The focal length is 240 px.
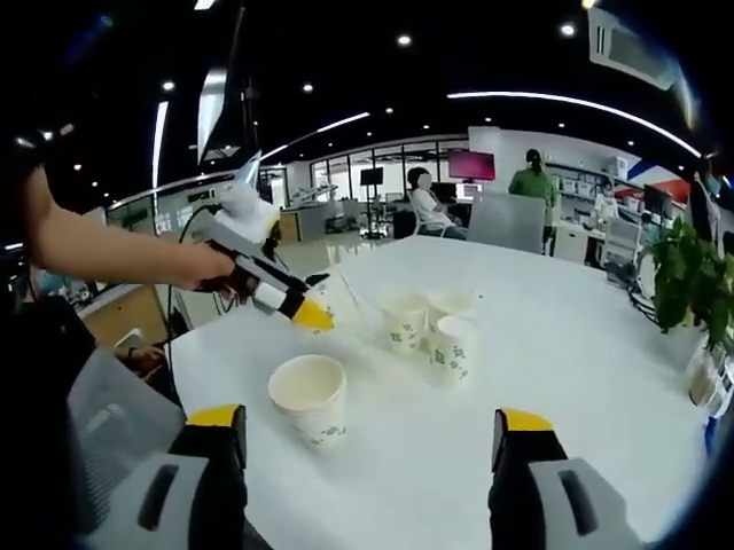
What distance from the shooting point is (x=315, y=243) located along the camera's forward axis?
4.94 metres

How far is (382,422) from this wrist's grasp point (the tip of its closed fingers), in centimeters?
16.6

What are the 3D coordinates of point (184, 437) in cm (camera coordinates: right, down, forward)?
(-7.2, 5.5, 6.2)

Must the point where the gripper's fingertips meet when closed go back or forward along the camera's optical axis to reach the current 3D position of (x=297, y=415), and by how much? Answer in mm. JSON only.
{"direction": "forward", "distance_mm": 62}

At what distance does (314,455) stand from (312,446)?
11 mm

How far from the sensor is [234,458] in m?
0.06

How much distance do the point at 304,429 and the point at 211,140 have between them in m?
0.70

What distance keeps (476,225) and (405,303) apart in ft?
3.73

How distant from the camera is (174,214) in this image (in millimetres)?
4273

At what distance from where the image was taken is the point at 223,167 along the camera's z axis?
4697 mm

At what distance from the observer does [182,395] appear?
28.9 cm

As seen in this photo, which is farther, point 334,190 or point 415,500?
point 334,190

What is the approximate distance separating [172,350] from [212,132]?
0.52 meters

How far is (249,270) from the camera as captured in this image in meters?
0.23

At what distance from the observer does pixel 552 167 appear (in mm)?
3160

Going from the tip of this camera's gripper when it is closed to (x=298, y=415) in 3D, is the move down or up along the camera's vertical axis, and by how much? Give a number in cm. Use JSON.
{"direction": "down", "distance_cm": 5.0}

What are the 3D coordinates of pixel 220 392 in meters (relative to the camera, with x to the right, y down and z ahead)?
(-0.230, 0.150, 0.307)

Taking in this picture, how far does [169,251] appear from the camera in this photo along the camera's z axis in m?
0.19

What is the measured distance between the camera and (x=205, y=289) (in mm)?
253

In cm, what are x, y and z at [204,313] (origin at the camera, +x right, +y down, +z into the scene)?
(-182.7, 18.9, 227.2)

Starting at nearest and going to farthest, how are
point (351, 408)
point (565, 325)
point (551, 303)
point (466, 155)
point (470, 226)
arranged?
point (351, 408)
point (565, 325)
point (551, 303)
point (470, 226)
point (466, 155)

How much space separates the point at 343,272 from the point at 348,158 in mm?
5550

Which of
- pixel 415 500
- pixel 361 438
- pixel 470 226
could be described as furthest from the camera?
pixel 470 226

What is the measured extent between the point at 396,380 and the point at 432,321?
3.95 inches

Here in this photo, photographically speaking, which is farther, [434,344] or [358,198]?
[358,198]

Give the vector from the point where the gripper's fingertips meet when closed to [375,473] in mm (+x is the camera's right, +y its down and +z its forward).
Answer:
(-3, 126, 72)

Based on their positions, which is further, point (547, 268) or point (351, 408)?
point (547, 268)
